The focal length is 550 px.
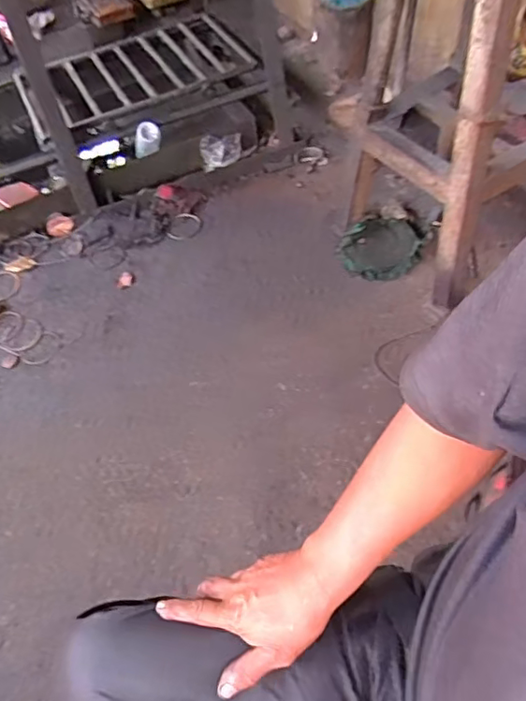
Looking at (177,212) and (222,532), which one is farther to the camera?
(177,212)

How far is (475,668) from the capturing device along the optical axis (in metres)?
0.313

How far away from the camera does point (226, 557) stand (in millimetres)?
989

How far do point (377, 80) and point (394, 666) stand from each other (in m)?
1.100

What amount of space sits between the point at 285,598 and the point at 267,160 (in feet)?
4.811

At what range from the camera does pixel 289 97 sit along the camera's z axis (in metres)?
1.721

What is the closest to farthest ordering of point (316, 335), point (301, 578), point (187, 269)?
point (301, 578)
point (316, 335)
point (187, 269)

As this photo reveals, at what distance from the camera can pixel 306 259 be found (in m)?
1.457

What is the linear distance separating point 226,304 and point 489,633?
113.5 centimetres

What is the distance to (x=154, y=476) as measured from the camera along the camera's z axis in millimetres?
1109

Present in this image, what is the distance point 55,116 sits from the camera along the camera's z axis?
5.024 feet

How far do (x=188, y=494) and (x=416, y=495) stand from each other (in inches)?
28.67

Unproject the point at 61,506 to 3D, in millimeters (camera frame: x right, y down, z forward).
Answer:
(-403, 316, 1081)

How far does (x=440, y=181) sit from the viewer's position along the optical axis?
3.735ft

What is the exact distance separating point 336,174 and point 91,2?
1386 millimetres

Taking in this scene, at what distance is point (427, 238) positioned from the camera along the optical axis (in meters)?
1.426

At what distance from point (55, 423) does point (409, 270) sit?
36.12 inches

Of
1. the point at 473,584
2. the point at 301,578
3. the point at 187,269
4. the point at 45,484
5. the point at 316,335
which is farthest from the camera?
the point at 187,269

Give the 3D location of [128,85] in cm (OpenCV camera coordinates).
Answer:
(-42.8, -84.1, 179.6)

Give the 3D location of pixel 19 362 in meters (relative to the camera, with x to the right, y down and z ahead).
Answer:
(-0.598, 0.034, 1.343)

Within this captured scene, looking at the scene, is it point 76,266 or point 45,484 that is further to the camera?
point 76,266

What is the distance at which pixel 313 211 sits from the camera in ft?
5.134

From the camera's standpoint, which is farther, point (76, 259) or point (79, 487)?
point (76, 259)
